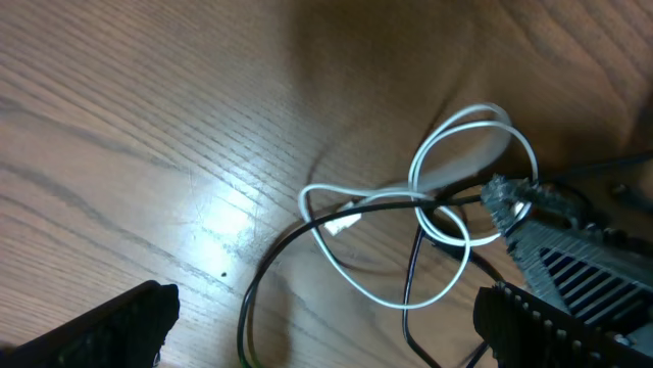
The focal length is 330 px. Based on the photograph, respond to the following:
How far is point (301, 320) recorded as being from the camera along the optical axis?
26.9cm

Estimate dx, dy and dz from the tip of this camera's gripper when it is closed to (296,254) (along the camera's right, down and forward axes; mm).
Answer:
(-24, 19, 156)

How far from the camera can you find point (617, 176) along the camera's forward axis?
244 mm

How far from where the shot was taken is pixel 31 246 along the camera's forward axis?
239mm

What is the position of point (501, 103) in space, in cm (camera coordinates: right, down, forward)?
(11.7, -5.5, 22.4)

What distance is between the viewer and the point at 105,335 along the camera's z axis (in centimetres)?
7.0

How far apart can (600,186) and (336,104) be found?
0.208 m

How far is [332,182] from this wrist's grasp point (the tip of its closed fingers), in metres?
0.145

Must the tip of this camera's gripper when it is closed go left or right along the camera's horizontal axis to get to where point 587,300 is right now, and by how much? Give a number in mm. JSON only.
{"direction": "right", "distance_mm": 125}

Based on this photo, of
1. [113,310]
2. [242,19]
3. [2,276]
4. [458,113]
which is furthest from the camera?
[2,276]

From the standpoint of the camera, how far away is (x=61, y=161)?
0.222 metres

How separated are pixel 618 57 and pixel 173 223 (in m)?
0.326

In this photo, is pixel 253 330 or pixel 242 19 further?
pixel 253 330

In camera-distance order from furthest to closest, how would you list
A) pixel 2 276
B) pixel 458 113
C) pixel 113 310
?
pixel 2 276
pixel 458 113
pixel 113 310

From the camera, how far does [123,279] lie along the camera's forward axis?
250mm

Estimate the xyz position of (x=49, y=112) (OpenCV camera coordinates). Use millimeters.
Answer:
(-181, -46, 212)

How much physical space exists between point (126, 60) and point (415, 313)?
0.278m

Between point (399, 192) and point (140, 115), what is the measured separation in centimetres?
18.3

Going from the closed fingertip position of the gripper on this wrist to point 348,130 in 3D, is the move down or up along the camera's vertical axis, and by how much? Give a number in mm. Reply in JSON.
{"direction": "up", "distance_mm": 70}

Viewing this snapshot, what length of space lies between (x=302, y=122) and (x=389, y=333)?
0.188 m

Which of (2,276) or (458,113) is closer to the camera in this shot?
(458,113)

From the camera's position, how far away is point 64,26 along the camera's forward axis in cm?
19.8

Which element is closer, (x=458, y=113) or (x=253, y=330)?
(x=458, y=113)

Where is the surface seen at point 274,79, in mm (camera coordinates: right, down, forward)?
(-35, -68, 213)

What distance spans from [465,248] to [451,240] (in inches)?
0.60

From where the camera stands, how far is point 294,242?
248 millimetres

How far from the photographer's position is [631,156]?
240 mm
